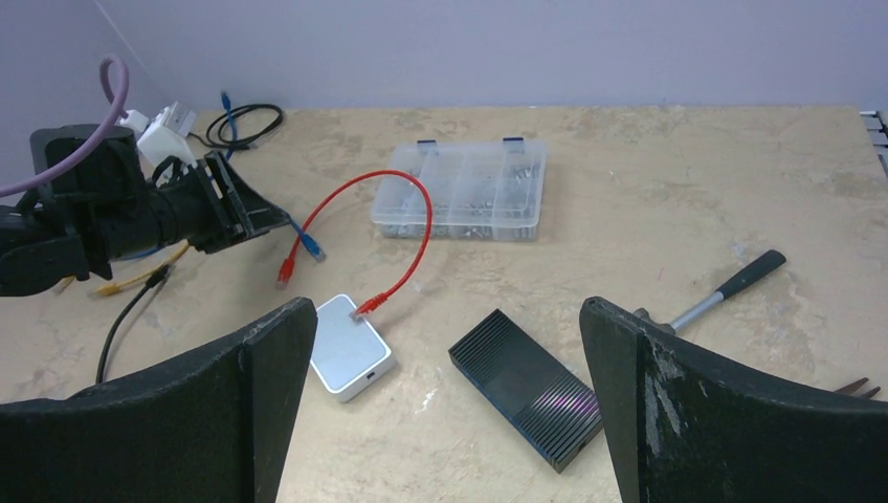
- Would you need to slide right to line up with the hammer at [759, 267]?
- Yes
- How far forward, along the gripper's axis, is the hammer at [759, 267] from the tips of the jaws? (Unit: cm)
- Roughly 20.9 cm.
